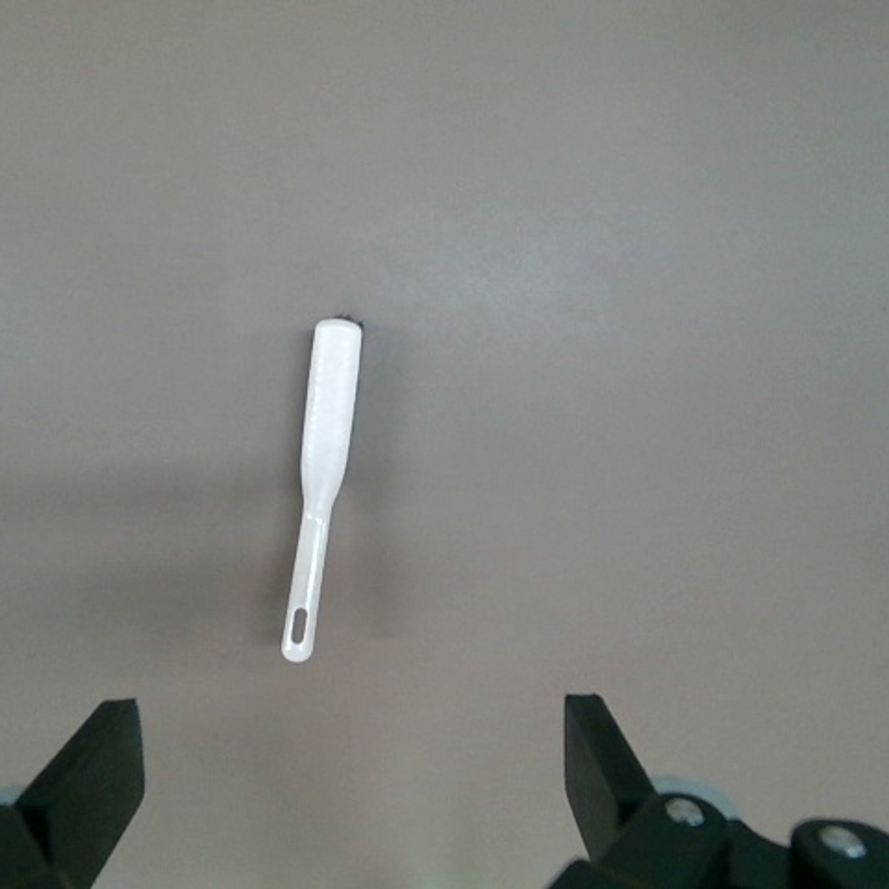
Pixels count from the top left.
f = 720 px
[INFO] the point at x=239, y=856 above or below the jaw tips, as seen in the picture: Below
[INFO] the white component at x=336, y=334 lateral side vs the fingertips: Left
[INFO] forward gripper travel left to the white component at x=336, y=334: 42.9 cm
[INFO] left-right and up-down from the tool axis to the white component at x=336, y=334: Left: 3.7 cm, up: 10.2 cm
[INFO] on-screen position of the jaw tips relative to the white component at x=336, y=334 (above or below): Below
